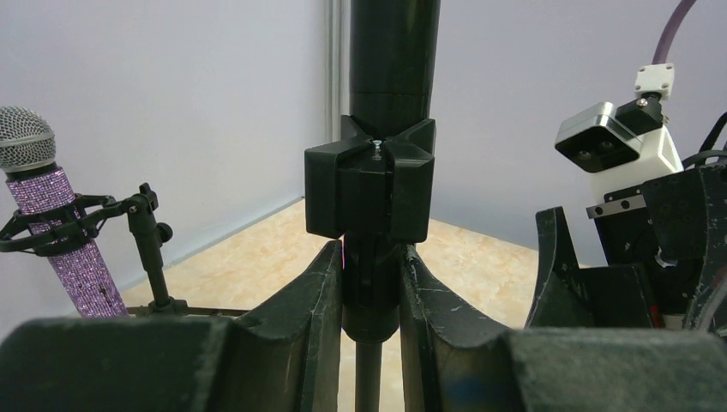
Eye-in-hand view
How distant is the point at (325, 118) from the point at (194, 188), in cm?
35.4 cm.
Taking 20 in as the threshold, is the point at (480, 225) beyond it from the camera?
Yes.
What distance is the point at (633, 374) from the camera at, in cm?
3.0 cm.
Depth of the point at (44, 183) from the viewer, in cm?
32.5 cm.
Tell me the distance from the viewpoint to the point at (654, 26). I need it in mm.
526 mm.
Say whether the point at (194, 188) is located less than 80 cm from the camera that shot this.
Yes.
